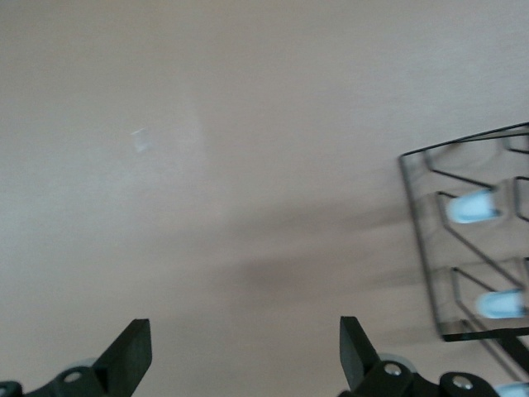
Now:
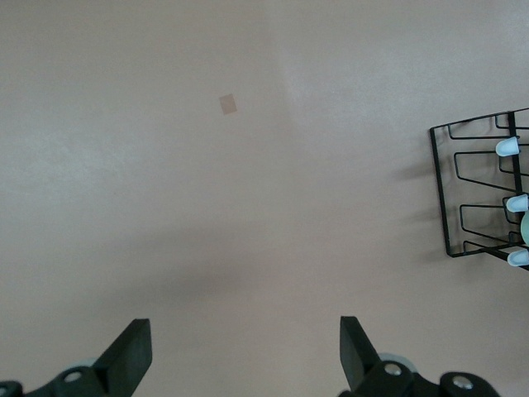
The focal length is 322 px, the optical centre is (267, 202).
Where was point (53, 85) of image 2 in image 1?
out of view
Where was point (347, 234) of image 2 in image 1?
[293, 299]
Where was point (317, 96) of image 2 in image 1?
[241, 121]
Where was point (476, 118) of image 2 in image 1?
[473, 137]
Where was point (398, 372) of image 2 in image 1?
on the gripper
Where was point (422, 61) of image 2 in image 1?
[382, 59]
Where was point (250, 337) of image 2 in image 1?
out of view
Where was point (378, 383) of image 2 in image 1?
on the gripper
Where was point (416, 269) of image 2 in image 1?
[392, 350]
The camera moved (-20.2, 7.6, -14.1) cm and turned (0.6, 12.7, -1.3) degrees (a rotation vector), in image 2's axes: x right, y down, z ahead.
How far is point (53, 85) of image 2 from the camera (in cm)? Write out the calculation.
Same point in image 1: out of view, so can't triangulate
Depth ~ 54.2 cm
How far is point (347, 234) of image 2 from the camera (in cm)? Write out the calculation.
Same point in image 1: (293, 299)
Lens distortion: small
With the camera's turn undone = (293, 299) rotated by (-0.6, -12.7, 1.3) degrees = (219, 303)
Shift in x = 219 - 347 = -128 px
Pixels from centre = 219 - 267 = -48 px
Depth = (focal length * move right - pixels from centre * move ahead) / shift = (322 * (-20.2) - (-48) * (-14.1)) / (-128) = (-6504.4 - 676.8) / (-128) = -7181.2 / (-128) = 56.1 cm
